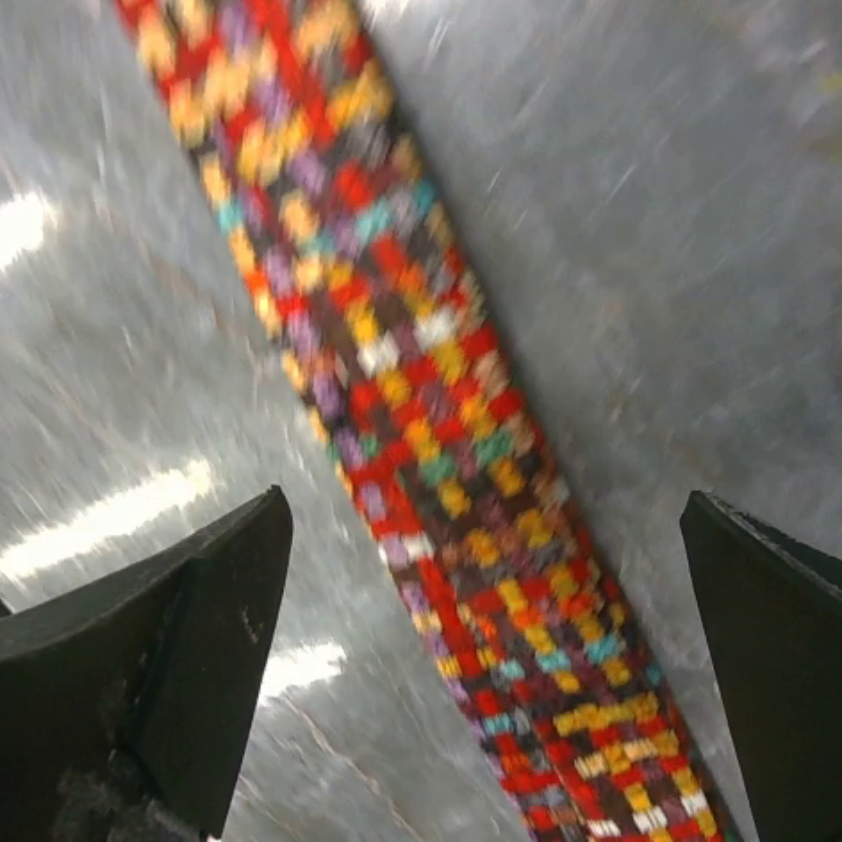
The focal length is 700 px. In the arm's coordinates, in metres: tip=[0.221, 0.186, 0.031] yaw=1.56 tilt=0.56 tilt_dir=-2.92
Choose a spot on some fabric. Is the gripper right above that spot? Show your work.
Fabric: at (275, 91)
Going straight down, the gripper lands at: (494, 492)
Offset right in the image ≈ -0.044 m
Offset up in the image ≈ 0.086 m
Image right, in the arm's axes = (cos(yaw), sin(yaw)) = (cos(1.56), sin(1.56)) = (0.011, 1.000)
Image up, in the arm's axes = (-sin(yaw), cos(yaw)) = (-1.000, 0.011)
Move = offset right × image right + offset up × image up = -0.044 × (0.011, 1.000) + 0.086 × (-1.000, 0.011) = (-0.086, -0.043) m
Target = tip + move = (0.221, 0.186) + (-0.086, -0.043) = (0.135, 0.143) m
Length of the move = √((-0.086)² + (-0.043)²) = 0.096 m
Lined up (within 0.02 m)? 0.096 ≥ 0.02, so no
